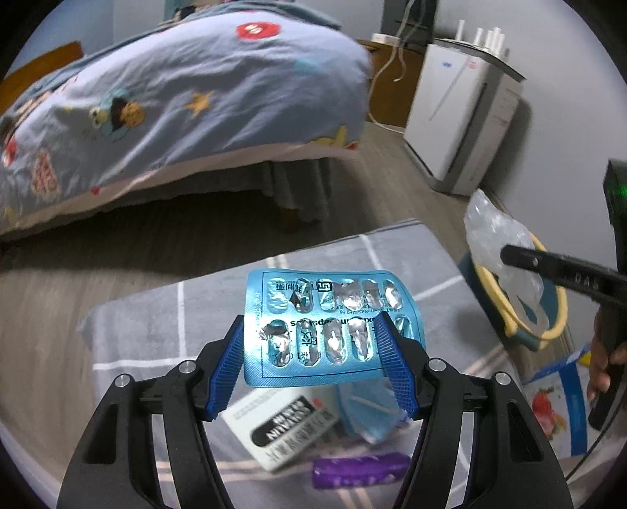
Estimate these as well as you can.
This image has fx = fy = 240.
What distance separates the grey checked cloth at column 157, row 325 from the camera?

I'd say 0.229 m.

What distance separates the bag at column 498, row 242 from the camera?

I'd say 0.162 m.

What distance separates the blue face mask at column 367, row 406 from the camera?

I'd say 0.172 m.

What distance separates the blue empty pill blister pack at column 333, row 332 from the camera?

I'd say 0.113 m.

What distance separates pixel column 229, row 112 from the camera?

I'd say 0.312 m.

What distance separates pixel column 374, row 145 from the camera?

I'd say 1.019 m.

